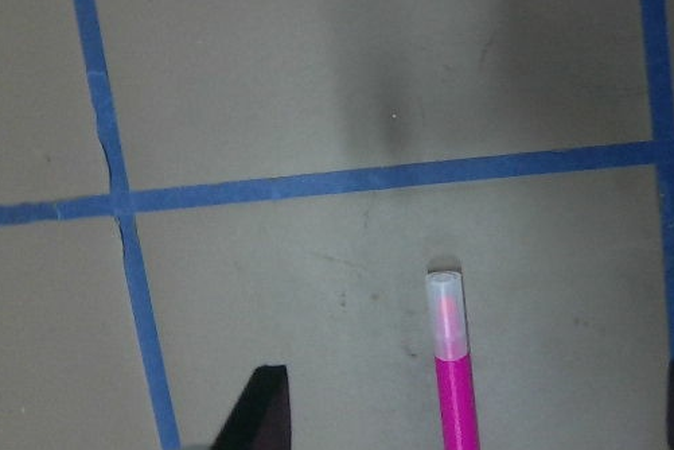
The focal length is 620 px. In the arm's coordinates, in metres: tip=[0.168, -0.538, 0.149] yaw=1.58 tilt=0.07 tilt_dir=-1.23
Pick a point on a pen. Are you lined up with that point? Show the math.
Pen: pixel (458, 394)
Spot straight below the gripper: (472, 239)
Offset right in the image ≈ -0.008 m
Offset up in the image ≈ -0.067 m
Image right, in the arm's axes = (cos(yaw), sin(yaw)) = (cos(1.58), sin(1.58)) = (-0.009, 1.000)
Image up, in the arm's axes = (-sin(yaw), cos(yaw)) = (-1.000, -0.009)
Move = offset right * image right + offset up * image up = -0.008 * (-0.009, 1.000) + (-0.067) * (-1.000, -0.009) = (0.067, -0.007) m
New position = tip + move = (0.168, -0.538) + (0.067, -0.007) = (0.235, -0.545) m
Distance to move = sqrt(0.067^2 + (-0.007)^2) = 0.067 m
Lined up (within 0.02 m)? 0.067 >= 0.02, so no
